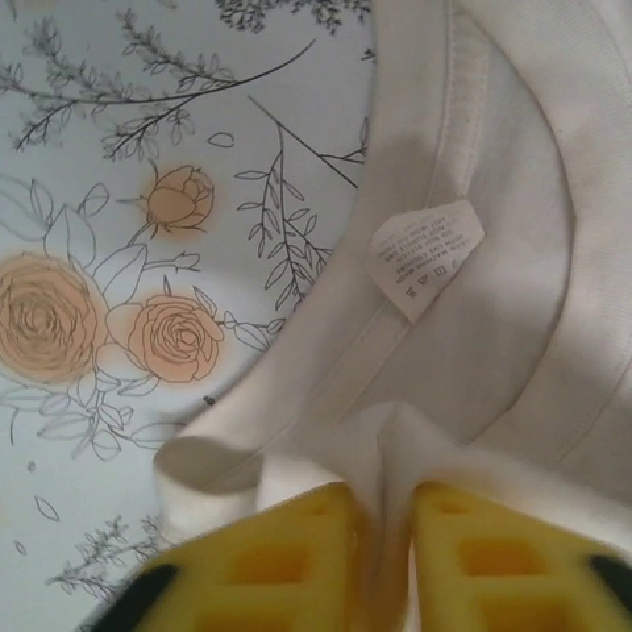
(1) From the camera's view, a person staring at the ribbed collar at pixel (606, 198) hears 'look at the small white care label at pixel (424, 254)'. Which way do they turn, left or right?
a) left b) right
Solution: a
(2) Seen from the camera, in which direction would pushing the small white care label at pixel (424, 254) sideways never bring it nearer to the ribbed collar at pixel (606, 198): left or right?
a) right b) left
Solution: b
